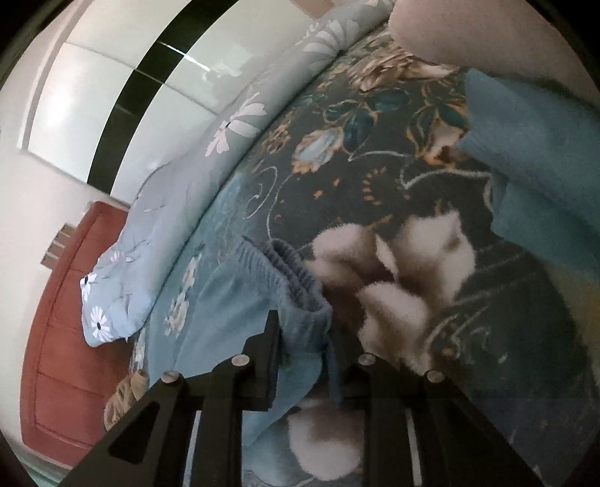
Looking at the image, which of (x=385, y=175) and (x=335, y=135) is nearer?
(x=385, y=175)

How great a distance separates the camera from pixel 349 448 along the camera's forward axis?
8.5cm

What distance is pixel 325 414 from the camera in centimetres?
10.5

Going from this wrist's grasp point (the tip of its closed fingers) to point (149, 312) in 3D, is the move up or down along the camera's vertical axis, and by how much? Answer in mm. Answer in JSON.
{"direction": "down", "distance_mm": 143}

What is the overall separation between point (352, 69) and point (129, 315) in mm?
951

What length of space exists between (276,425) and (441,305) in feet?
0.408

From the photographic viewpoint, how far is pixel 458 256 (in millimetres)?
88

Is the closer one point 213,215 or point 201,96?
point 213,215

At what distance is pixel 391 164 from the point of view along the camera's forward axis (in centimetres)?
13.7

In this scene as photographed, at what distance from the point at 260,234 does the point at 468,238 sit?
19.6 centimetres

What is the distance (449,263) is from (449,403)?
2.44 inches

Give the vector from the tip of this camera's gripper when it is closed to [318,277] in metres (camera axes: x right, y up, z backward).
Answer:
(0.011, 0.024, -0.022)

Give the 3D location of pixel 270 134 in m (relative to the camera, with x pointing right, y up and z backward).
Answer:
(-0.049, 0.215, -0.360)

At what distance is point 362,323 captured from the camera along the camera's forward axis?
0.114 meters

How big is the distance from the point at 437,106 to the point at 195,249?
1.484 feet

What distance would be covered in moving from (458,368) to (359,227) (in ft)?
0.325

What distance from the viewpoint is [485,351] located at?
0.208 feet

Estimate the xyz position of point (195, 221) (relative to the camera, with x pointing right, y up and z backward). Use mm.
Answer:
(-234, 82, -480)

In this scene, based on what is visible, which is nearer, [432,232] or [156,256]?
[432,232]

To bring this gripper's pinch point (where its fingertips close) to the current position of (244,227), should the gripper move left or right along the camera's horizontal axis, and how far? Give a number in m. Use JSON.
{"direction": "left", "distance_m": 0.069}

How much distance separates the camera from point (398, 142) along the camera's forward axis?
0.138 metres

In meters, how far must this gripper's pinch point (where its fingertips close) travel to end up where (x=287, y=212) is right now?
0.116

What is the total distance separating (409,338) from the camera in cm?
9.2

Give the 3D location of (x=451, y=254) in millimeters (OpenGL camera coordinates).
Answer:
(70, 2, -91)

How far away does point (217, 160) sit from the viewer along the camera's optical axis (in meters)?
0.410

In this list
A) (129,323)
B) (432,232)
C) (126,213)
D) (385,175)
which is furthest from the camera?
(126,213)

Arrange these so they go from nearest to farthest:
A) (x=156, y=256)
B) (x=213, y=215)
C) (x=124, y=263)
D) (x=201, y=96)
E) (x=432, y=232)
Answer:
(x=432, y=232) < (x=213, y=215) < (x=156, y=256) < (x=124, y=263) < (x=201, y=96)
